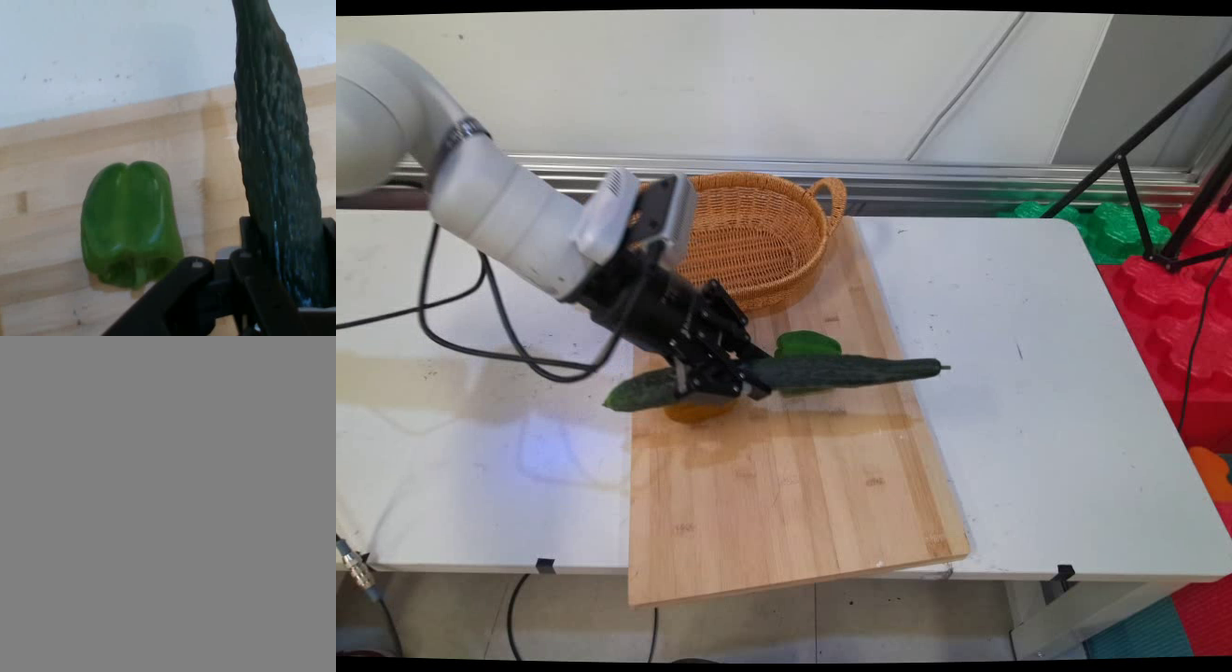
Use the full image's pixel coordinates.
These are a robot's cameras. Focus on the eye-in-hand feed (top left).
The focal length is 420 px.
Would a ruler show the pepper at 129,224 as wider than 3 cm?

yes

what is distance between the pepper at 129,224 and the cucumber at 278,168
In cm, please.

15.0 cm

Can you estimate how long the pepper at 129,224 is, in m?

0.090 m

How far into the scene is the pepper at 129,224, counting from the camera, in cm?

28.0 cm

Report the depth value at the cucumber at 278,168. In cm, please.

15.9 cm

